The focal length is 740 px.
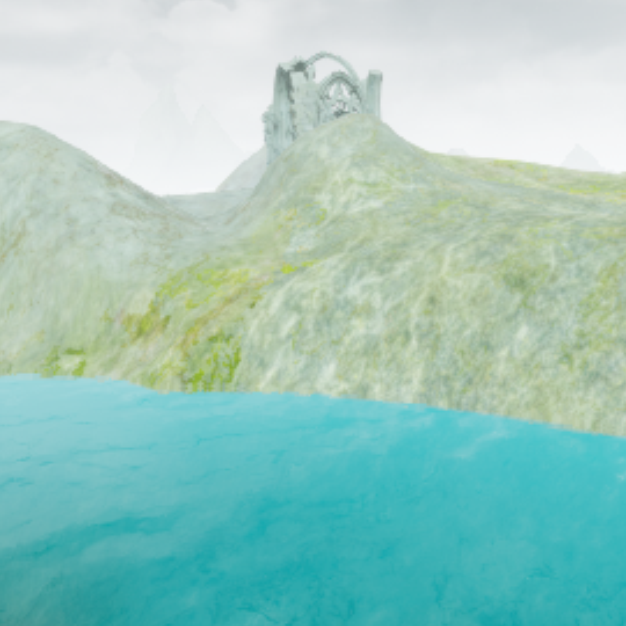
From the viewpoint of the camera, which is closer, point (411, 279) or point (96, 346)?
point (411, 279)

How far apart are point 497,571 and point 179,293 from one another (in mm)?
13333

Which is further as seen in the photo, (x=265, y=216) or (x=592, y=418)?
(x=265, y=216)

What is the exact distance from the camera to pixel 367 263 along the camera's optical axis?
20.0m

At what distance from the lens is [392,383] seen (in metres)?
17.3

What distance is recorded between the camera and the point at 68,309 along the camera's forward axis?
79.1 ft

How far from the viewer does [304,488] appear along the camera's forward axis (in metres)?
16.4

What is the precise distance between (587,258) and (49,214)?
18306 millimetres

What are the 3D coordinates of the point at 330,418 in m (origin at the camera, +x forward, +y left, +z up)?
(17.56, -0.50, -2.49)

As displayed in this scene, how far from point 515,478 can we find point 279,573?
481cm

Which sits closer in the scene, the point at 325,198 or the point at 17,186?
the point at 325,198

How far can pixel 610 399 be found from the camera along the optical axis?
14.0 metres

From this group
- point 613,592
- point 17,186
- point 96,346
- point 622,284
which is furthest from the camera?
point 17,186

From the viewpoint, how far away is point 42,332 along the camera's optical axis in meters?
24.1

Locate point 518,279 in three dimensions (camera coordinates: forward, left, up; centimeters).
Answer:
(1713, -492, 79)

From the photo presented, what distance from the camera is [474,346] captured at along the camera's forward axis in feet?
54.9

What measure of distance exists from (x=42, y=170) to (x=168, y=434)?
13484 mm

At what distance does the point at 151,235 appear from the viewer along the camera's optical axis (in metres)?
25.9

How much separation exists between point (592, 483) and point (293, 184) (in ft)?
54.6

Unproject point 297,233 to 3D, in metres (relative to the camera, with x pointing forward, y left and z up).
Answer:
(24.03, 0.36, 2.56)

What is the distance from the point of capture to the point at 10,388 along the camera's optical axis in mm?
22802

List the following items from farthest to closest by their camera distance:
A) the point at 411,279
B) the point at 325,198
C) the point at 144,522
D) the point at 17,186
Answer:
the point at 17,186
the point at 325,198
the point at 411,279
the point at 144,522

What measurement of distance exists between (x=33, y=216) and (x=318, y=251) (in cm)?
1055
